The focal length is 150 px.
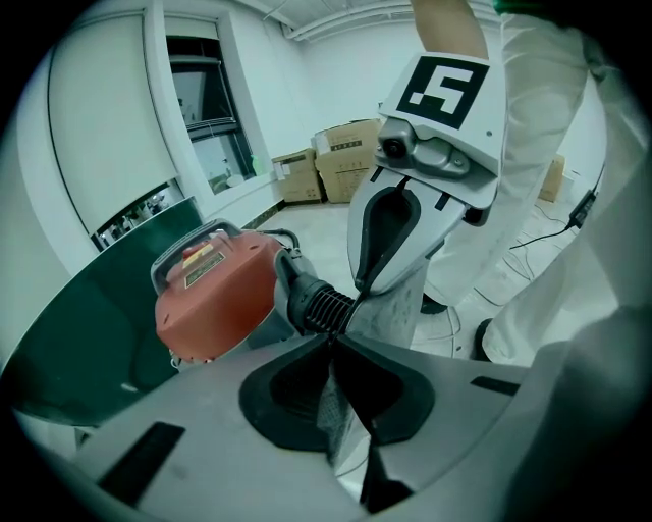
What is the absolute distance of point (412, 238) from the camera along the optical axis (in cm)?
10.6

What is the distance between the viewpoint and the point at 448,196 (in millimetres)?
90

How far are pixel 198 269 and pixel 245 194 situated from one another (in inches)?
54.08

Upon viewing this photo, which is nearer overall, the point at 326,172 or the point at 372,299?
the point at 372,299

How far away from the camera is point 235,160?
139.4 centimetres

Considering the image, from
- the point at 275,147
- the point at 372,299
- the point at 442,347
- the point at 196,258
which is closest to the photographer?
the point at 372,299

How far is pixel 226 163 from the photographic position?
1.31m

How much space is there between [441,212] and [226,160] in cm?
198.3

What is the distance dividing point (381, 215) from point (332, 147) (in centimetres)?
126.8

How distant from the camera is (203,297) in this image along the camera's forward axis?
0.11 metres

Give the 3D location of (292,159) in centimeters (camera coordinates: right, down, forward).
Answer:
(-33.7, -92.8, 124.5)

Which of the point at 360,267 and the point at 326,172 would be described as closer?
the point at 360,267

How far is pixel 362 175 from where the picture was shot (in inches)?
44.94

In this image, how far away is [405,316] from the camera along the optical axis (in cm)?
14.2

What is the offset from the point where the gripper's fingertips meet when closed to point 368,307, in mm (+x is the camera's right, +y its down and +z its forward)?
(25, -14, 15)

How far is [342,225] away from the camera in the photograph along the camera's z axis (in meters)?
1.07

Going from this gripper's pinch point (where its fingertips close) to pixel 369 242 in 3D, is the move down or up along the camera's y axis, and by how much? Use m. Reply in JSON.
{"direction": "up", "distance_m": 0.070}

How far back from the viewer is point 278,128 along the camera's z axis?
1.38 m

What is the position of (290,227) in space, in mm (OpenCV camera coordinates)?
(-316, -269, 1220)

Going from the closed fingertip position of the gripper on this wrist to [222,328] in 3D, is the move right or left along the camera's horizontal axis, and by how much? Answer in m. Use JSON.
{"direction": "left", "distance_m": 0.111}

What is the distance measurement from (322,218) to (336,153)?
0.54 metres

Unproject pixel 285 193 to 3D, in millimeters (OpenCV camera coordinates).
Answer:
(-473, -729, 1550)

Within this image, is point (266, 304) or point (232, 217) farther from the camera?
point (232, 217)

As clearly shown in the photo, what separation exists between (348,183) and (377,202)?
1.26m

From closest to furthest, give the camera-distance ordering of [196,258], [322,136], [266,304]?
[266,304], [196,258], [322,136]

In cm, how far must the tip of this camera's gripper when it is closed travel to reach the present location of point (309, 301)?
4.8

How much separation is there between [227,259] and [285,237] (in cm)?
98.9
